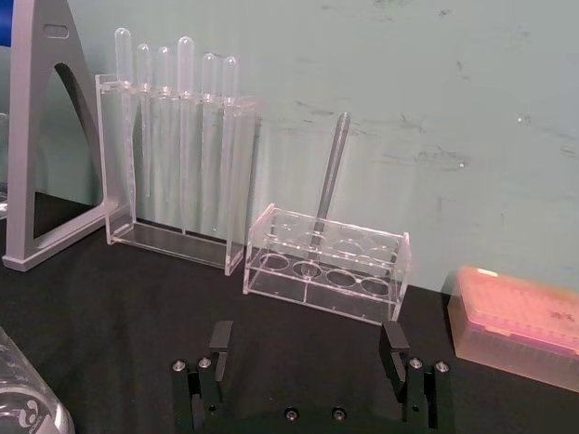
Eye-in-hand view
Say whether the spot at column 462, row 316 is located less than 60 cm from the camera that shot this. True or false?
true

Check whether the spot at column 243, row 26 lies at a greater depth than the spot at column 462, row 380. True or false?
true

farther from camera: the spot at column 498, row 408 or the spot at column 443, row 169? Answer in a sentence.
Of the spot at column 498, row 408 and the spot at column 443, row 169, the one sitting further away is the spot at column 443, row 169.

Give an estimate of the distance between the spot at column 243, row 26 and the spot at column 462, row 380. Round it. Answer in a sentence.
The straight-line distance between the spot at column 243, row 26 and the spot at column 462, row 380 is 39 cm.

